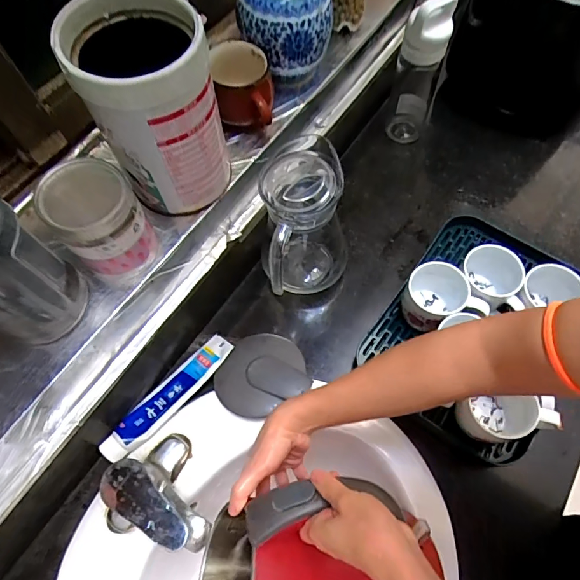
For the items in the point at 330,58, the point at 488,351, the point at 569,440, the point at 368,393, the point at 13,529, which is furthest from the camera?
the point at 330,58

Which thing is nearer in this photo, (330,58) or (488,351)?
(488,351)

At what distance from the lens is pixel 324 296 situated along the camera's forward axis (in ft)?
2.112

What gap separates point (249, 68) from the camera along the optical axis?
57.7 cm

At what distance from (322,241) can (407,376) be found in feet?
1.164

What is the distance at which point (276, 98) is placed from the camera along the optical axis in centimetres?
59.2

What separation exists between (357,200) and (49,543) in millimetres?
668

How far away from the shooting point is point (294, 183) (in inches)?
19.08

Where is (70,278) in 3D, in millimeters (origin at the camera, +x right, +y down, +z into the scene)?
(-234, -12, 449)

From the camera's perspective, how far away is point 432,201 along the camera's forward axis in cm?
71.2

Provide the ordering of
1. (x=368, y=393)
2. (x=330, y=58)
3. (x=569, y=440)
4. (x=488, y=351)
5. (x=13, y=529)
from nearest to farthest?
(x=488, y=351) → (x=368, y=393) → (x=13, y=529) → (x=569, y=440) → (x=330, y=58)

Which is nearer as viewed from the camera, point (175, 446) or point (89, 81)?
point (89, 81)

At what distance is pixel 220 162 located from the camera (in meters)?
0.509

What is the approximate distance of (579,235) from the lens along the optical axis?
666 millimetres

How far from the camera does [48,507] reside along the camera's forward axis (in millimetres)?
495

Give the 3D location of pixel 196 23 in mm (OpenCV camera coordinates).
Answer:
(-83, -238, 380)

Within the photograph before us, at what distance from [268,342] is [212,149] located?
0.890ft

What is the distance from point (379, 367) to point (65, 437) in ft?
1.186

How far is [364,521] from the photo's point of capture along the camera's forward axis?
296 mm

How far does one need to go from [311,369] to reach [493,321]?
0.305 metres

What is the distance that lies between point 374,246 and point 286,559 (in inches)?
18.71

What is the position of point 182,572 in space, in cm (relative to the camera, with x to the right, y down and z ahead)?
(-14.6, 38.8, 55.1)

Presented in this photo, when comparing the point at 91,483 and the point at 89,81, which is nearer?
the point at 89,81
